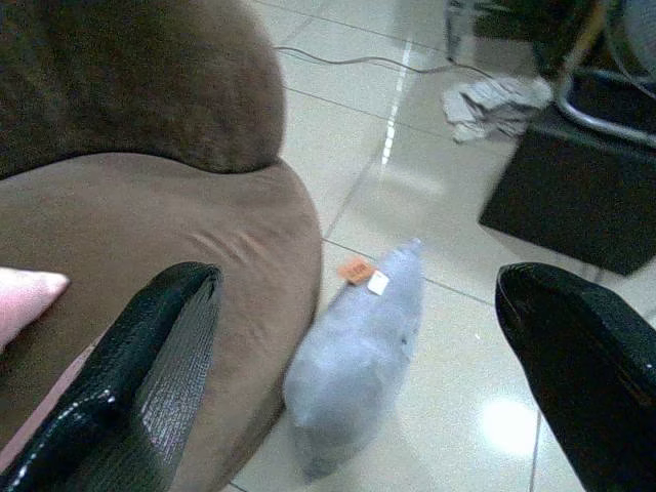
Tell me which of the spot at pixel (x=379, y=379) and the spot at pixel (x=579, y=247) sits nearer to the lens. For the spot at pixel (x=379, y=379) versus the spot at pixel (x=579, y=247), closer to the camera is the spot at pixel (x=379, y=379).
Looking at this photo, would you say the spot at pixel (x=611, y=345) is nearer to the camera than the grey pillow? If it isn't there, say 'none'. Yes.
